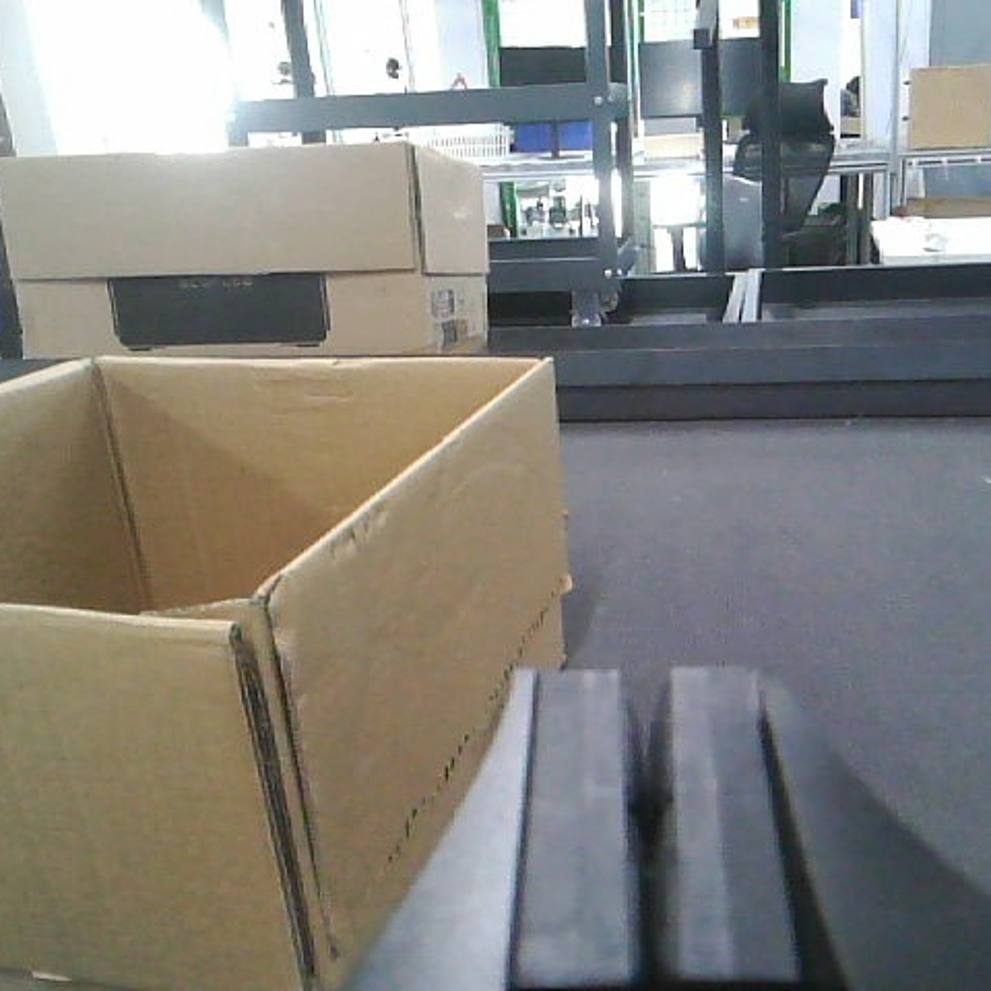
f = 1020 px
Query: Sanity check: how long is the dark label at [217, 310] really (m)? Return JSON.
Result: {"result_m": 0.250}
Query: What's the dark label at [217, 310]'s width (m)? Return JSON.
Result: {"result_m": 0.079}
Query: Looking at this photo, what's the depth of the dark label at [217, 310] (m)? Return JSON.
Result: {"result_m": 1.121}
